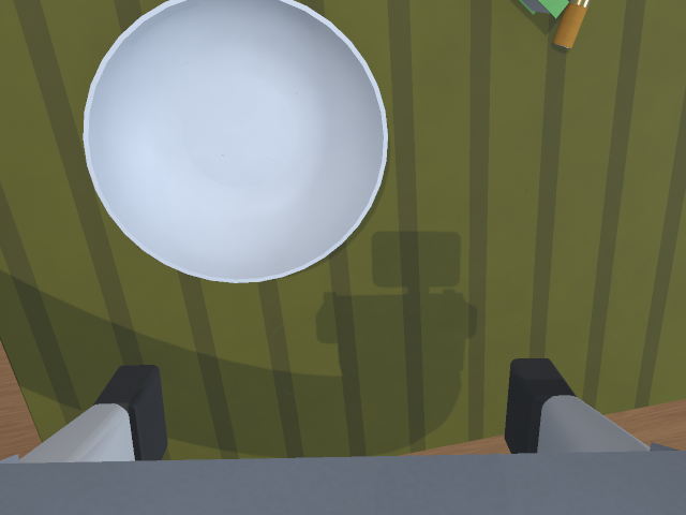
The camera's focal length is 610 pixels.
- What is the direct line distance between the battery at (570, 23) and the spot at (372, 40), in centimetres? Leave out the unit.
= 14.0
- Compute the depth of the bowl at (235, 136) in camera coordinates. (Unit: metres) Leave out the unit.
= 0.434
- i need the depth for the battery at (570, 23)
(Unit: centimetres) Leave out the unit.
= 43.1
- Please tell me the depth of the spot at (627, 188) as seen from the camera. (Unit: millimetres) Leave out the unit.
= 513
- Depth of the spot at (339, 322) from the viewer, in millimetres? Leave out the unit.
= 520
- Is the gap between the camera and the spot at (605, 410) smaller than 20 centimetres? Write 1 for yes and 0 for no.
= 0
